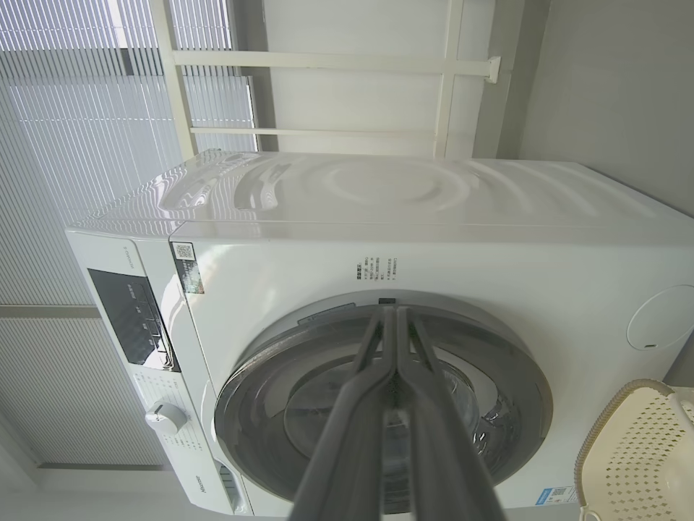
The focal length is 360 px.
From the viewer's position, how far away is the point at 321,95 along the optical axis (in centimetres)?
106.6

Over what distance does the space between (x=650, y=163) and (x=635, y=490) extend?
538 mm

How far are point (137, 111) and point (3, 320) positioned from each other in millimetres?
1122

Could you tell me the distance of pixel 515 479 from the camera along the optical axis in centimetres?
61.6

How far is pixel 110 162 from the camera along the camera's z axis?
1.203 meters

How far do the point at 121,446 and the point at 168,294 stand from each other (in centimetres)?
199.8

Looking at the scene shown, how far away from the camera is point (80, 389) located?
1.735 metres

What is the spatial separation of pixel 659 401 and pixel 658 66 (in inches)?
21.36

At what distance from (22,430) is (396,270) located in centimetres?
242.2

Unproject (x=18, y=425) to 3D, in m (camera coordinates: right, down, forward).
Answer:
(-1.664, 0.834, 1.875)

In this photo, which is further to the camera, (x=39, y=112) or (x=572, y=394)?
(x=39, y=112)

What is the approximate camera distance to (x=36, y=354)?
162.3 centimetres

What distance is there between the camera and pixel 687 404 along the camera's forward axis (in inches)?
13.33

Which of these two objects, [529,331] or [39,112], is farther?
[39,112]

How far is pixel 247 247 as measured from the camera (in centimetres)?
40.7

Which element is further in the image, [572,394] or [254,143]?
[254,143]

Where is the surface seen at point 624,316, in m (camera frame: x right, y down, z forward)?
(0.363, 0.074, 0.424)

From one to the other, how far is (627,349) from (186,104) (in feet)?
3.677

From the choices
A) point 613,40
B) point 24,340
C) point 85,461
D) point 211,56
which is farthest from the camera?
point 85,461

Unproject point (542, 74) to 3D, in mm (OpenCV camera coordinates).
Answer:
(534, -512, 906)

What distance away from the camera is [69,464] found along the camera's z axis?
2014 millimetres

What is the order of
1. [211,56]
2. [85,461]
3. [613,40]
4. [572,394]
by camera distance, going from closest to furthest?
[572,394] < [613,40] < [211,56] < [85,461]

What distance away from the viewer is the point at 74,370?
1672mm
